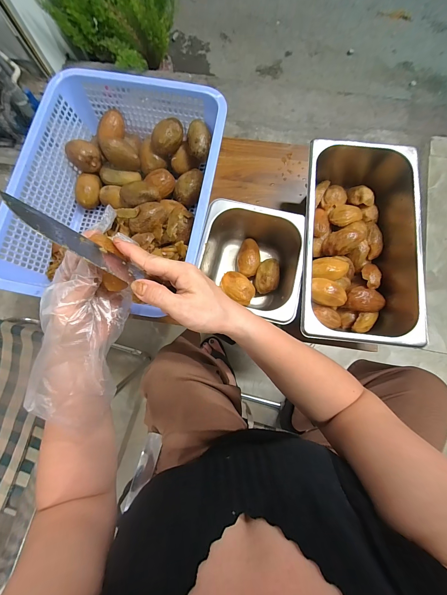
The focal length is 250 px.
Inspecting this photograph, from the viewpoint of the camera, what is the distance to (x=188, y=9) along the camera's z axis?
1578mm

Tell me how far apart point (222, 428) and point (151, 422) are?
0.132 m

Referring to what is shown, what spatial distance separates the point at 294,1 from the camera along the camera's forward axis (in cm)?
161.2

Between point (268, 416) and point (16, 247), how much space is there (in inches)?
31.70

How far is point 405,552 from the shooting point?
0.530ft

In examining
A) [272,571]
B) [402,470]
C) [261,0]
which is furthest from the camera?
[261,0]

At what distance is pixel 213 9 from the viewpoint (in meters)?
1.571

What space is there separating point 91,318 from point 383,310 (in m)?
0.448

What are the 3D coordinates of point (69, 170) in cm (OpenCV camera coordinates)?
(-28.2, -23.2, 46.4)

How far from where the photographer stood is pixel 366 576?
156 millimetres

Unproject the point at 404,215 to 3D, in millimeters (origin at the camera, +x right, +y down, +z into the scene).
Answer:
(293, -133, 411)

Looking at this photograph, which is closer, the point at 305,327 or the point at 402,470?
the point at 402,470

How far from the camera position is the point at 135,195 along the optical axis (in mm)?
428

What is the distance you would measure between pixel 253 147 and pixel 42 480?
24.80 inches

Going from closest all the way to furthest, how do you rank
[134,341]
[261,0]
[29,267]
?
[29,267], [134,341], [261,0]

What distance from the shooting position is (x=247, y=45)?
1.519m

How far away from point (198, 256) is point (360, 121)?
118.0 centimetres

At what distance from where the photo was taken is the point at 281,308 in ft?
1.220

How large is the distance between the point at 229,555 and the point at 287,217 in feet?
1.286

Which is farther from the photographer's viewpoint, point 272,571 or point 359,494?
point 359,494

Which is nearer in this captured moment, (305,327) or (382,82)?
(305,327)

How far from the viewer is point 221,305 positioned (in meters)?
0.249

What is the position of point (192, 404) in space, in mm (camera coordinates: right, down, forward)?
(-53, 184, 436)
